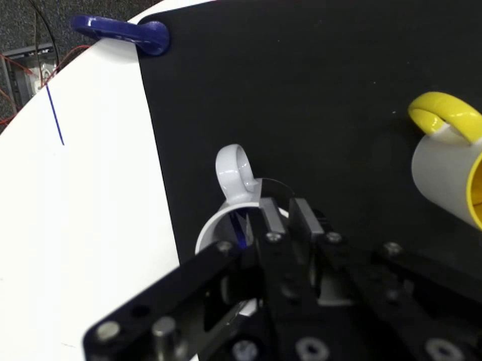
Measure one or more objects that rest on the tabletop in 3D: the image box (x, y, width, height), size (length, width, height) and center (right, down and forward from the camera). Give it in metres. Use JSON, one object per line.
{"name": "blue plastic handle", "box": [71, 15, 99, 41], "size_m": [0.082, 0.028, 0.034], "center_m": [-0.109, -0.134, 0.309]}

